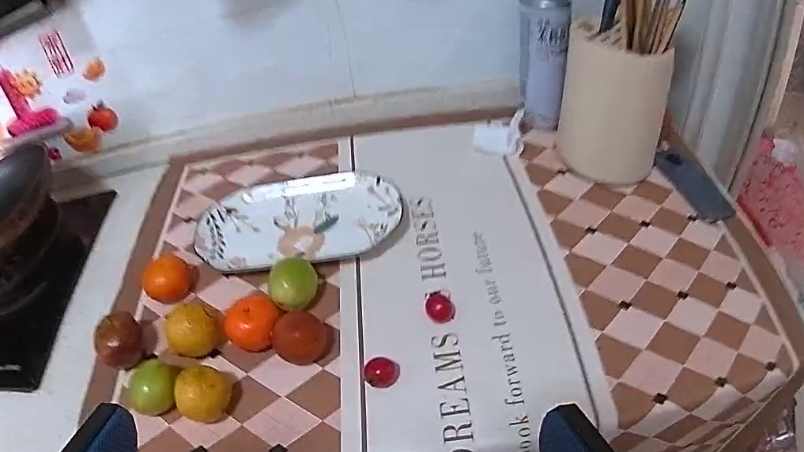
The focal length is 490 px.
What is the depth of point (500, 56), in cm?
71.7
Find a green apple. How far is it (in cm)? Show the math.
Position in the image: (293, 282)
Opposite edges: (268, 279), (318, 287)
Size in pixels = sqrt((318 - 268)**2 + (287 - 279)**2) = 51 px
Actual size ~ 5.6 cm
Depth = focal length * actual size / size in pixels = 490 * 5.6 / 51 = 53.8 cm
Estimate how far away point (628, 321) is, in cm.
47.3
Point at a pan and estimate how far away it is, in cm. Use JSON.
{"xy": [16, 175], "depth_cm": 71.9}
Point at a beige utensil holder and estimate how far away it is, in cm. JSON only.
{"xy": [614, 89], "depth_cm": 51.1}
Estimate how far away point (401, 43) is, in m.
0.709
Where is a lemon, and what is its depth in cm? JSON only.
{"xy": [201, 393], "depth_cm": 46.1}
